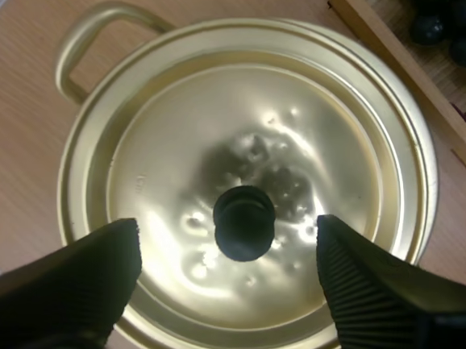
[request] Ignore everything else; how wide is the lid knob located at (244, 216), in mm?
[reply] Close to 23 mm.
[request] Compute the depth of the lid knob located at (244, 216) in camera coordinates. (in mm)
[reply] About 122 mm.
